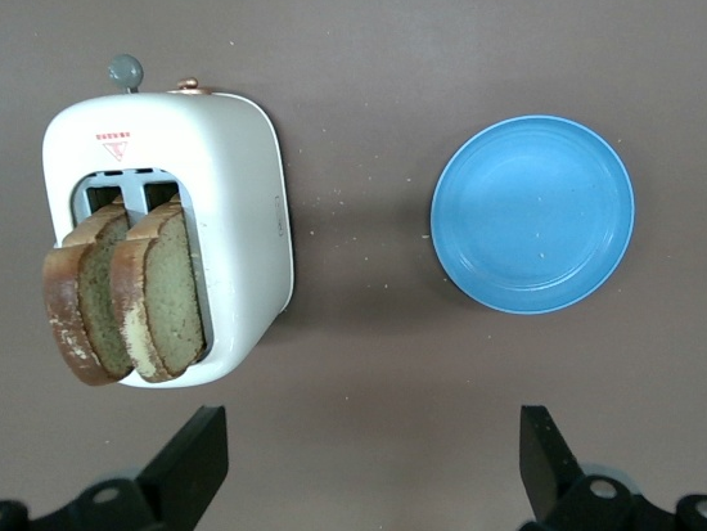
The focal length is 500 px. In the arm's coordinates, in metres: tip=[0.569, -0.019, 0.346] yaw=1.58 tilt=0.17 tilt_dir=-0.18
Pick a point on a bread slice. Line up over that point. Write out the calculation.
Bread slice: at (75, 268)
Going straight down, the gripper lands at: (406, 201)
Gap right in the picture ≈ -0.189 m
Gap up in the picture ≈ 0.009 m, ignoring height (the point only appears below the landing spot because of the viewpoint)
Picture right, in the arm's axes = (cos(yaw), sin(yaw)) = (cos(1.58), sin(1.58)) = (-0.009, 1.000)
Picture up, in the arm's axes = (-sin(yaw), cos(yaw)) = (-1.000, -0.009)
Move = gap right * picture right + gap up * picture up = -0.189 * (-0.009, 1.000) + 0.009 * (-1.000, -0.009) = (-0.007, -0.189) m
Goal = tip + move = (0.569, -0.019) + (-0.007, -0.189) = (0.562, -0.208) m
Distance to move = sqrt((-0.007)^2 + (-0.189)^2) = 0.189 m
Lined up already (within 0.02 m)? 0.189 >= 0.02, so no
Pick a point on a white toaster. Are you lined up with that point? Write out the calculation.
White toaster: at (201, 144)
Going straight down, the gripper lands at: (406, 201)
Gap right in the picture ≈ -0.133 m
Gap up in the picture ≈ 0.074 m
Picture right, in the arm's axes = (cos(yaw), sin(yaw)) = (cos(1.58), sin(1.58)) = (-0.009, 1.000)
Picture up, in the arm's axes = (-sin(yaw), cos(yaw)) = (-1.000, -0.009)
Move = gap right * picture right + gap up * picture up = -0.133 * (-0.009, 1.000) + 0.074 * (-1.000, -0.009) = (-0.073, -0.134) m
Goal = tip + move = (0.569, -0.019) + (-0.073, -0.134) = (0.496, -0.153) m
Distance to move = sqrt((-0.073)^2 + (-0.134)^2) = 0.153 m
Lined up (within 0.02 m)? 0.153 >= 0.02, so no
